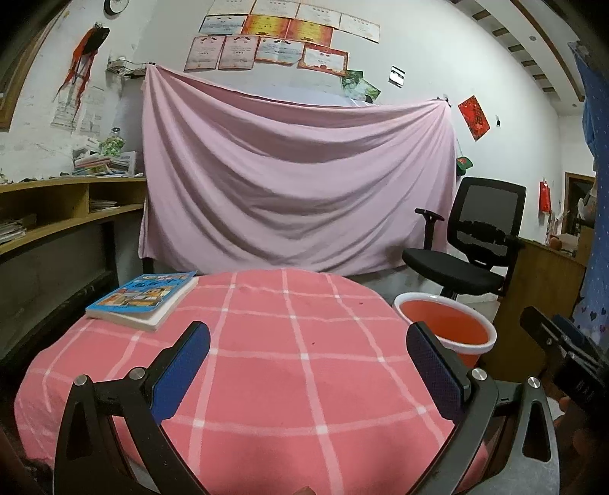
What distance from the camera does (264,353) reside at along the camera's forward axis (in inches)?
9.81

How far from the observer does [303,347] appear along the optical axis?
0.888 ft

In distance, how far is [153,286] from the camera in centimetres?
33.9

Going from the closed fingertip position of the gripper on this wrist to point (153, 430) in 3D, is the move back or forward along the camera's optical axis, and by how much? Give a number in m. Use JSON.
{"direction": "back", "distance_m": 0.091}

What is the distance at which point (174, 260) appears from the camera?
1.026 metres

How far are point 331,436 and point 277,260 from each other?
1.046 m

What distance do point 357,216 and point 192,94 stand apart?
109.7cm

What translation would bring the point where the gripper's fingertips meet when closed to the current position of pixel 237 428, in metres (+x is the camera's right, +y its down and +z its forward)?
(-0.056, 0.106, 0.019)

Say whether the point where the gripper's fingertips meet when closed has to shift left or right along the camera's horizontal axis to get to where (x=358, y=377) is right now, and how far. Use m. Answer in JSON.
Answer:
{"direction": "right", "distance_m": 0.059}

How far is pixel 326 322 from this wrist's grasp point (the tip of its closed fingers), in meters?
0.226

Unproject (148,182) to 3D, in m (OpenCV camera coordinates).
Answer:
(-0.734, -0.349, 0.870)

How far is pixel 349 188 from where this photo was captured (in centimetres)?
116.8

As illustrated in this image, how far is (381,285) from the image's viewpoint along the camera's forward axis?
1.444 meters

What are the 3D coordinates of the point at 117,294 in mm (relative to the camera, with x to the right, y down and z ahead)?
(-309, 61, 290)

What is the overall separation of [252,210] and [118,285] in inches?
38.02

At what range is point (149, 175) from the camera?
0.868m

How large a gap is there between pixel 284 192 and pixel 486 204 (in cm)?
108.8

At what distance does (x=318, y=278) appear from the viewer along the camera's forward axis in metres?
0.511

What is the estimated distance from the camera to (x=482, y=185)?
1004mm

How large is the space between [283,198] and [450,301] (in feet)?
2.783

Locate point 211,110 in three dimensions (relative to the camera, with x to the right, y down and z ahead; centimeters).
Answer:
(-46.1, -71.8, 91.2)

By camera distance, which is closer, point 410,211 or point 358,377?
point 358,377

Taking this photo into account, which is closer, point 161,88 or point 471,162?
point 161,88

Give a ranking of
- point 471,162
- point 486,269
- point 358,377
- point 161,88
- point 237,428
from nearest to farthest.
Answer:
point 237,428 → point 358,377 → point 161,88 → point 486,269 → point 471,162

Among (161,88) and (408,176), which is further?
(408,176)

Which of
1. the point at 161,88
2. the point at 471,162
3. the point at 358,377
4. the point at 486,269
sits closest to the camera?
the point at 358,377

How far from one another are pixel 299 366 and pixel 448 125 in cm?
168.1
